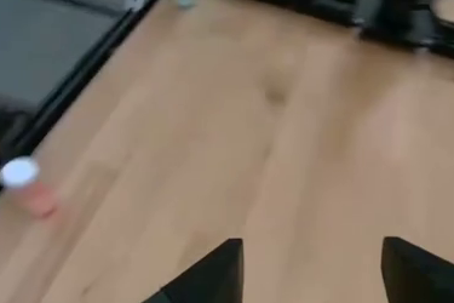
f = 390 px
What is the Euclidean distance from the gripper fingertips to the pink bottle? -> Approx. 31.9 cm
